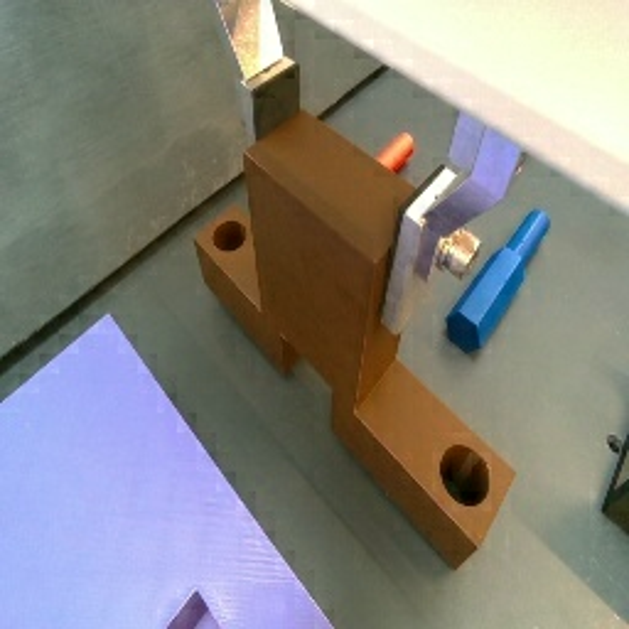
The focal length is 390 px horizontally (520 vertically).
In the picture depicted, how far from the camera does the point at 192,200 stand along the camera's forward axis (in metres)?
0.28

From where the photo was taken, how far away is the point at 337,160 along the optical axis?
15.4cm

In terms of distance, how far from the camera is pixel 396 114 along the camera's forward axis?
0.35 metres

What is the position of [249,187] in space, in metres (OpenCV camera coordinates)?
(-0.025, -0.042, 0.167)

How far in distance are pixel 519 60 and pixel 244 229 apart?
0.21 m

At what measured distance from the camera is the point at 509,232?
26.8 centimetres

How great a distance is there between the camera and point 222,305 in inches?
9.59

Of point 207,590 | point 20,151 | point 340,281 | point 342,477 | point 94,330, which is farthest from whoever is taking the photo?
point 20,151

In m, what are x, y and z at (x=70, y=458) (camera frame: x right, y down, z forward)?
(-0.086, 0.039, 0.139)

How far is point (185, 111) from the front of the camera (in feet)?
0.90

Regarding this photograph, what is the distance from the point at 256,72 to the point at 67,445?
12.9 cm

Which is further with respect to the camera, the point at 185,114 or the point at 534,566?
the point at 185,114

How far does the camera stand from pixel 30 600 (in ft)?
0.38

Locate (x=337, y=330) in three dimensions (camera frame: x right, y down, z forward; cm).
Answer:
(1.3, 0.4, 16.5)

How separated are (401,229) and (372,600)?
11.8 cm

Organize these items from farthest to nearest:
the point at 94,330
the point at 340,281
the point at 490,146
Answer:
the point at 94,330 > the point at 340,281 > the point at 490,146

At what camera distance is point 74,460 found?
0.455 ft

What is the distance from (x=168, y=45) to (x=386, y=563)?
0.919ft

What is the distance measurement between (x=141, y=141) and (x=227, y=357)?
0.13 metres

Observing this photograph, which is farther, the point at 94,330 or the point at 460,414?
the point at 460,414

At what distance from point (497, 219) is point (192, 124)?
22.6cm

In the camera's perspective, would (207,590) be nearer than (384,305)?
Yes

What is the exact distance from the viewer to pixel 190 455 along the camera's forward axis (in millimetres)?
138
